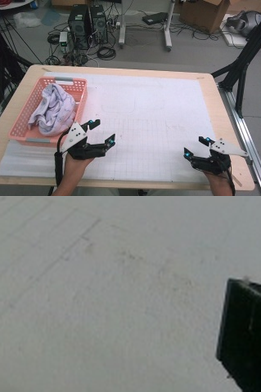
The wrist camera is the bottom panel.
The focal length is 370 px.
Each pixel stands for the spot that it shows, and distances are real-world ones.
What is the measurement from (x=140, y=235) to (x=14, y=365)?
121 mm

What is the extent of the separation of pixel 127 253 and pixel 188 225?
2.03 inches

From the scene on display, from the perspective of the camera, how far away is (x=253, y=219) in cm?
27.0

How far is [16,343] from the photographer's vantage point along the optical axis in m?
0.170

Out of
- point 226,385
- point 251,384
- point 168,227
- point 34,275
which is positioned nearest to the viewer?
point 251,384

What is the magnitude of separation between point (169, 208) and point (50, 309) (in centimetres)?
12.4

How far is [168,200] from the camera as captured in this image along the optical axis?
27.6 cm

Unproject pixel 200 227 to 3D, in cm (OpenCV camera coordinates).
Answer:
(4.3, -4.3, 25.6)

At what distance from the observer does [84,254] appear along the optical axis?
0.731 ft

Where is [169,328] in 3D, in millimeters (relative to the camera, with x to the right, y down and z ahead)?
(18, 17, 191)

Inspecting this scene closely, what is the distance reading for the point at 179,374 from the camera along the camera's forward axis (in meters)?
0.173

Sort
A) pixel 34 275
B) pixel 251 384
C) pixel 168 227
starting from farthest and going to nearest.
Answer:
pixel 168 227 → pixel 34 275 → pixel 251 384

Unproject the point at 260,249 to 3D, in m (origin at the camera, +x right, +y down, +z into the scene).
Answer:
(0.075, -0.027, 0.246)

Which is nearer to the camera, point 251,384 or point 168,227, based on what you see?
point 251,384

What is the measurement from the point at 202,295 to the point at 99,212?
3.69 inches

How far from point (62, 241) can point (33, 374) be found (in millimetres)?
97

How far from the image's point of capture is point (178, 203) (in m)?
0.274

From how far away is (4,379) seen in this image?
6.15 inches

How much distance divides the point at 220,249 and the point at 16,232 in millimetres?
127

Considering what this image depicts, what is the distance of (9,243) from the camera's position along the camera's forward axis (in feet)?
0.728

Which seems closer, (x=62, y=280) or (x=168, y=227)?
(x=62, y=280)

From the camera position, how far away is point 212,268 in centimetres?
22.8

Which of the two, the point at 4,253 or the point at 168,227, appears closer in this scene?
the point at 4,253
